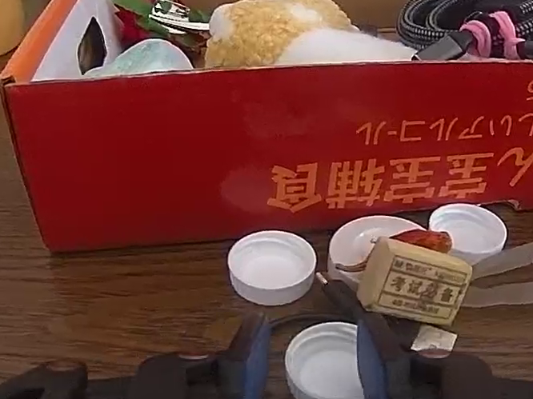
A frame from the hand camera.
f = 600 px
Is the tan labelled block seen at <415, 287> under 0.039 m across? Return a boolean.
True
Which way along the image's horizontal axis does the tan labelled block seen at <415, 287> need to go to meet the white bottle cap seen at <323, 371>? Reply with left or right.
Left
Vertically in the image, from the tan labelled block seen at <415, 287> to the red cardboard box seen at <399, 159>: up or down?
Up
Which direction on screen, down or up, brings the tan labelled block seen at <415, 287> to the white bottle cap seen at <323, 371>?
Down
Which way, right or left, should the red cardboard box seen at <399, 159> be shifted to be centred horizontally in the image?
Left
